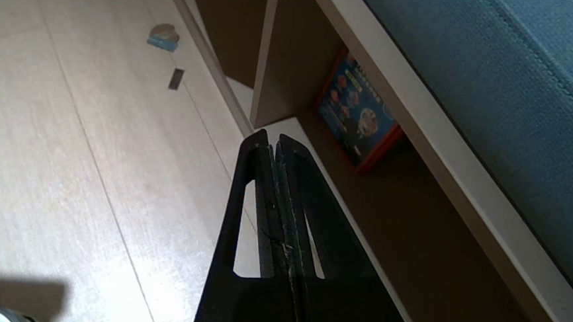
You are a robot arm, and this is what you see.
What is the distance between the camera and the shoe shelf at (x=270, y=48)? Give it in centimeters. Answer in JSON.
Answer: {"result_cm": 51.0}
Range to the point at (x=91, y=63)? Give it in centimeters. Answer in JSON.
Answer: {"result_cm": 77.9}
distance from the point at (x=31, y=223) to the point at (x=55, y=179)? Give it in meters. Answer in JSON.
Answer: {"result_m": 0.080}
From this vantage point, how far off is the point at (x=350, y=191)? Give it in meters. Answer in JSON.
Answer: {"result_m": 0.673}
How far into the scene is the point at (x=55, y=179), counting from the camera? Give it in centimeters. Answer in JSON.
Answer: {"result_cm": 68.5}
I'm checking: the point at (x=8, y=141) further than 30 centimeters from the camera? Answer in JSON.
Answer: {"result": true}
